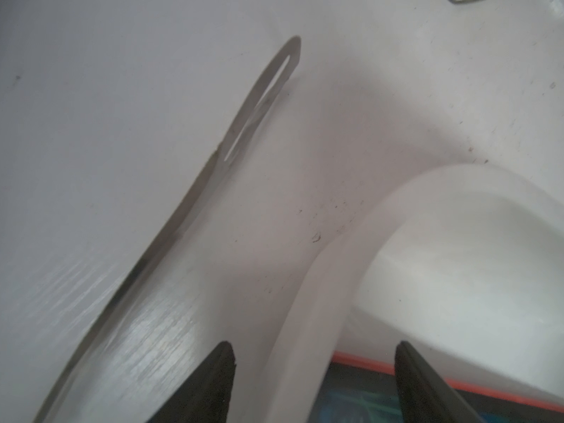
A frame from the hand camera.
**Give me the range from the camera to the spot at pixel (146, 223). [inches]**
4.0 inches.

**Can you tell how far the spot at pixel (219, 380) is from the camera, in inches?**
3.0 inches.

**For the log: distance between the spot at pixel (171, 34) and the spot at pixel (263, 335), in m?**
0.134 metres.

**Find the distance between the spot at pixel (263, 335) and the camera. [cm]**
11.1 centimetres.

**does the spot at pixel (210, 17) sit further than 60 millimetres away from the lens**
Yes.

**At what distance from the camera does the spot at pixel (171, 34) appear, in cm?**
10.8 centimetres.

